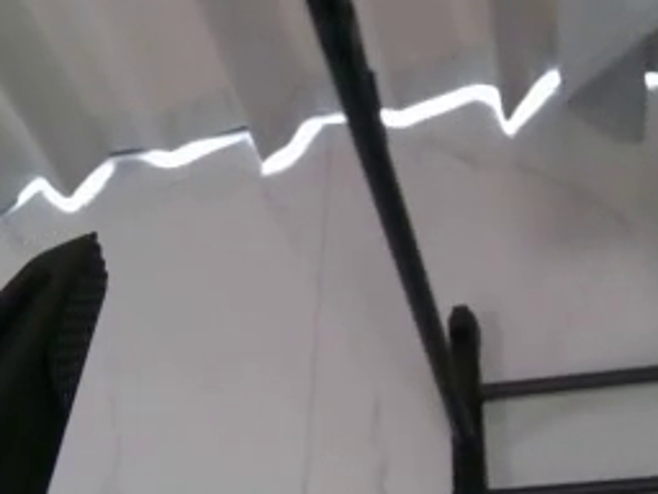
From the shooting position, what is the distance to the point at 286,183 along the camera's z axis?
128.9 cm

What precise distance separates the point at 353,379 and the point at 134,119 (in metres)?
0.61

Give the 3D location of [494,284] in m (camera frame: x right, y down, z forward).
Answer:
(0.211, 0.049, 1.069)

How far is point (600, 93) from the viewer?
706 millimetres

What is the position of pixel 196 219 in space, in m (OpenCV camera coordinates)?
(-0.201, -0.039, 1.281)

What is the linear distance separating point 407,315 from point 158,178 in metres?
0.52

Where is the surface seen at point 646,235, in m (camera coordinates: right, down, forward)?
(0.405, -0.014, 1.062)

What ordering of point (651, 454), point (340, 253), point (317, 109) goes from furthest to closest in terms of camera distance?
point (317, 109)
point (340, 253)
point (651, 454)

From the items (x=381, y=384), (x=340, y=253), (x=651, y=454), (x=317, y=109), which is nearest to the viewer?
(x=651, y=454)

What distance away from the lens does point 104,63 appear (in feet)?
4.26

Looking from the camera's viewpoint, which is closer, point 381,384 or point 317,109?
point 381,384

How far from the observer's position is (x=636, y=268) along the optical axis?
3.384ft

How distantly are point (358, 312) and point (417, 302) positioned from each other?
37.1 centimetres

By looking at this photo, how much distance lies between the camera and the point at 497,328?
102.1cm

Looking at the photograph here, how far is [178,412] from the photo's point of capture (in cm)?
104.8

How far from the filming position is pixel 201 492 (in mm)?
961

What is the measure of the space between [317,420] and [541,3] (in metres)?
0.68

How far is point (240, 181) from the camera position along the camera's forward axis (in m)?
1.32

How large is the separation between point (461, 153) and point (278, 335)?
39.6cm

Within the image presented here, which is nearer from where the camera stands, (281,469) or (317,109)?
(281,469)

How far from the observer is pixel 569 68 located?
691mm

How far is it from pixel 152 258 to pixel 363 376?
1.326 ft

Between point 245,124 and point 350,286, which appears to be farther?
point 245,124
